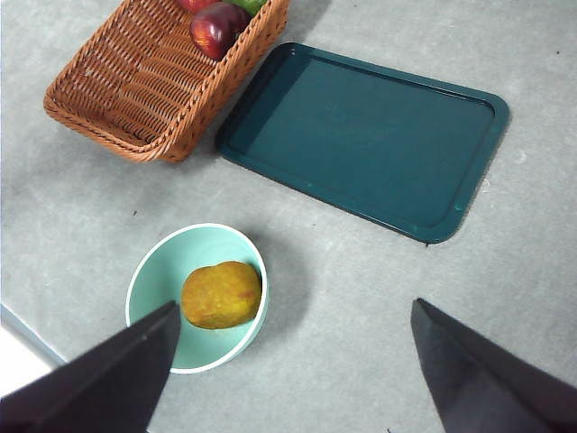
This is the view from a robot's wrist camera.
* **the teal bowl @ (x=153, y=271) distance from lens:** 35 cm
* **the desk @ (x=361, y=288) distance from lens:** 35 cm
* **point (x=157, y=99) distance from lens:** 48 cm
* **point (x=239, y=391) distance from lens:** 34 cm
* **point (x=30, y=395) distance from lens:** 7 cm
